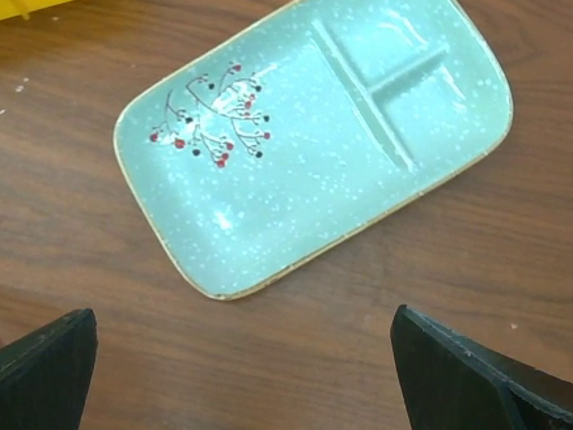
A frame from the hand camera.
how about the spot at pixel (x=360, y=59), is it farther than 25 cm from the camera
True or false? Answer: True.
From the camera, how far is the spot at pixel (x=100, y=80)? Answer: 33.2 cm.
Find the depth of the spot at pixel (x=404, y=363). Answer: 13.8 cm.
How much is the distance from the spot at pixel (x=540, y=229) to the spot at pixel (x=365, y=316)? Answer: 12.0 cm.
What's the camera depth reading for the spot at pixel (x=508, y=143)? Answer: 33.2 cm.
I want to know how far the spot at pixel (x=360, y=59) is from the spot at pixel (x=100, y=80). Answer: 16.5 cm.
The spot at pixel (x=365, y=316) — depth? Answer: 31.2 cm.
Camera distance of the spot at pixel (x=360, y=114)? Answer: 32.0 cm.
